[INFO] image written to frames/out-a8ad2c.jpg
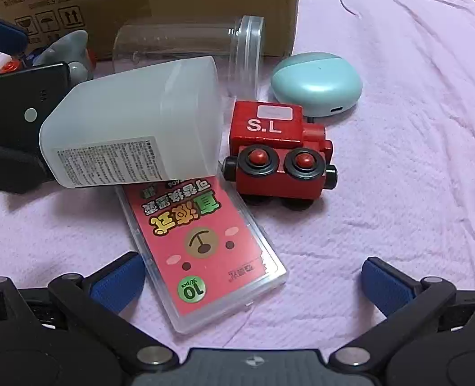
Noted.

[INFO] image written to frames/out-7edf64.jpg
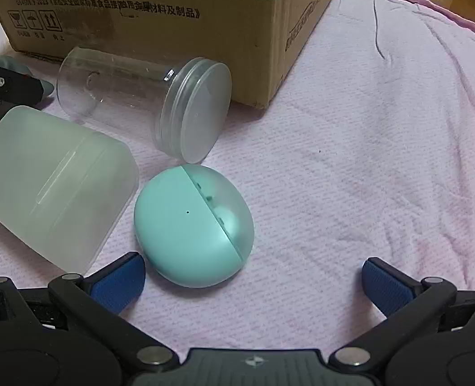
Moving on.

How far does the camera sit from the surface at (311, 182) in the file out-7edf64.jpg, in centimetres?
The surface at (311, 182) in the file out-7edf64.jpg sits about 17.2cm away.
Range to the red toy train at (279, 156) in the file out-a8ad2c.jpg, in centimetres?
Around 15.2cm.
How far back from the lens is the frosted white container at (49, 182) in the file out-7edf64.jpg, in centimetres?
I'd say 12.5cm.
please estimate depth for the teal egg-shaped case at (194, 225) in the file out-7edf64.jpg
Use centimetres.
Roughly 13.7cm.
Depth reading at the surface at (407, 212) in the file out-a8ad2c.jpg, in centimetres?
I'd say 16.3cm.
